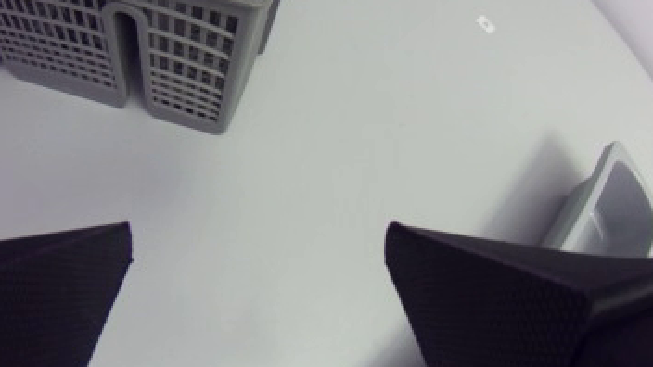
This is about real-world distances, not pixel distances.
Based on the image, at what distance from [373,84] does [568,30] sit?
298mm

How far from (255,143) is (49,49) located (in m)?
0.13

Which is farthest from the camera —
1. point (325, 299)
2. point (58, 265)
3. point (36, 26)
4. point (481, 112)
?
point (481, 112)

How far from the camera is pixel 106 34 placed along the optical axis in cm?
16.4

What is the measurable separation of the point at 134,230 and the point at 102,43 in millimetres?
101

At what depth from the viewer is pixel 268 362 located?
0.21 metres

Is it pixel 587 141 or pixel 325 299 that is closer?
pixel 325 299

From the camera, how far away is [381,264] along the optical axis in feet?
0.82

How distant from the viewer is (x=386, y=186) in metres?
0.27

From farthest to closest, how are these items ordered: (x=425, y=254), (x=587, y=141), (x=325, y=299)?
1. (x=587, y=141)
2. (x=325, y=299)
3. (x=425, y=254)

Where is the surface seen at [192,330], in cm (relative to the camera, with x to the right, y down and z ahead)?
(-6.7, 7.9, 20.4)

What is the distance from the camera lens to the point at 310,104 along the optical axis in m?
0.27

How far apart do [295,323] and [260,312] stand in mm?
20

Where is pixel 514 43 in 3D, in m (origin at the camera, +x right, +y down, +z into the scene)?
(0.186, -0.127, 0.364)

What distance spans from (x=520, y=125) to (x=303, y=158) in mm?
195

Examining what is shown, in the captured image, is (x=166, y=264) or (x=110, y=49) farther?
(x=166, y=264)

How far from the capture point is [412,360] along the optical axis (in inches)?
9.29

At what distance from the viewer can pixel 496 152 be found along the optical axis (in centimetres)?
30.7

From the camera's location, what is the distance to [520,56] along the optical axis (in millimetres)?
360

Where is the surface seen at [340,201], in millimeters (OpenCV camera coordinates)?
(8, 11, 254)

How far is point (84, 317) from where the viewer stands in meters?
0.07

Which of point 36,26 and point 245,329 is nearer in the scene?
point 36,26

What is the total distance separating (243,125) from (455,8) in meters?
0.23
